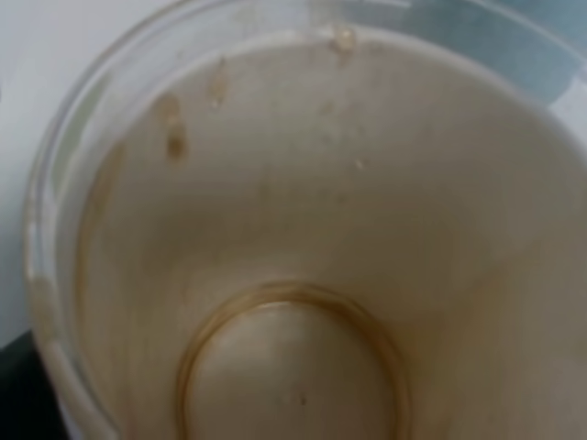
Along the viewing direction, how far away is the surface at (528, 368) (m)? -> Approximately 0.096 meters
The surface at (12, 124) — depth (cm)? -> Approximately 17.5 centimeters
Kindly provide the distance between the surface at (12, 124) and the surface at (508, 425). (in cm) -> Approximately 16.1 centimeters
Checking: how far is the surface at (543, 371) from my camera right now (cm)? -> Approximately 9.2 centimeters
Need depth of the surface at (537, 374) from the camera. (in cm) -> Approximately 9.3 centimeters
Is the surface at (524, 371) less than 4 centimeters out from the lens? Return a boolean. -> False
